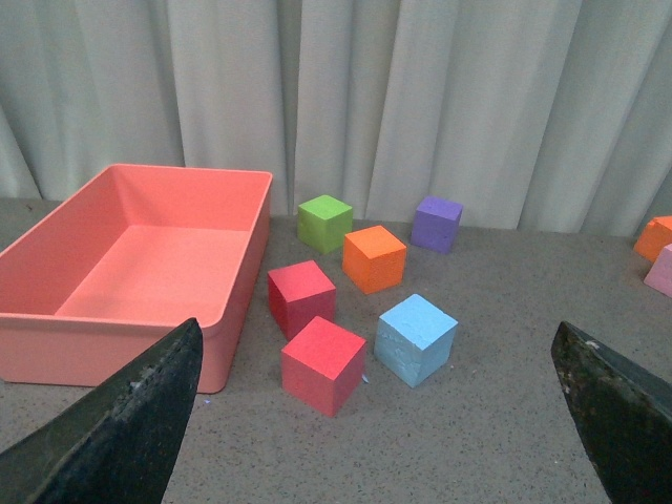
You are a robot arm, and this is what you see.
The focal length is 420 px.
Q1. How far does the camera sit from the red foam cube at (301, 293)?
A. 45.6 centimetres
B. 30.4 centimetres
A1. A.

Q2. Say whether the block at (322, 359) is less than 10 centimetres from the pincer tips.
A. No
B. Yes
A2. A.

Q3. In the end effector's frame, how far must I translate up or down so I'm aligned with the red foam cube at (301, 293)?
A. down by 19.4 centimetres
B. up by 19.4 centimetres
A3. A.

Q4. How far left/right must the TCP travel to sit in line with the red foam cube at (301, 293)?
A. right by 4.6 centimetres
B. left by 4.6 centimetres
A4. B.

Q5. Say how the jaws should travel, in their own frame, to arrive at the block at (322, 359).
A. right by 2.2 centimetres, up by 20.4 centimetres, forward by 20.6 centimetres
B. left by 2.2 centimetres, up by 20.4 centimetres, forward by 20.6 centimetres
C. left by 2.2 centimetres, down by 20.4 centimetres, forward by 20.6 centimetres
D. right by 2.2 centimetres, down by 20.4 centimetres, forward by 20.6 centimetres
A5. C.

